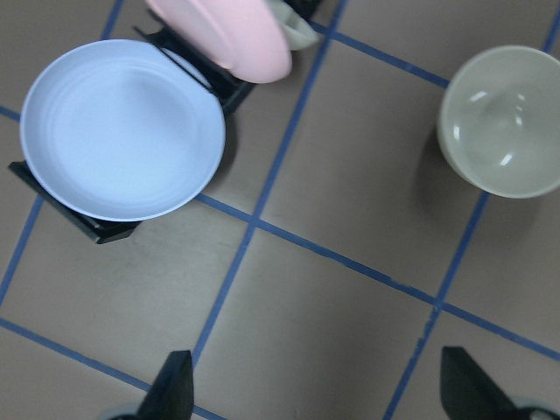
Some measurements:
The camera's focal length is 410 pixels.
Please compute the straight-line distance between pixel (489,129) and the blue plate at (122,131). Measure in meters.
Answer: 0.41 metres
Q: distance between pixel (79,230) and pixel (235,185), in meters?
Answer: 0.19 metres
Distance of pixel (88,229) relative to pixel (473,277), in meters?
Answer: 0.43 metres
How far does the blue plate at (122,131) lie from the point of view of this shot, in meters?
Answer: 0.45 metres
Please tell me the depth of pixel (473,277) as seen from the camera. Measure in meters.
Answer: 0.47 metres
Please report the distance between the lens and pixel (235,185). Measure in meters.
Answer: 0.46 metres
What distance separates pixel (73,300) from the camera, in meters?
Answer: 0.47 metres
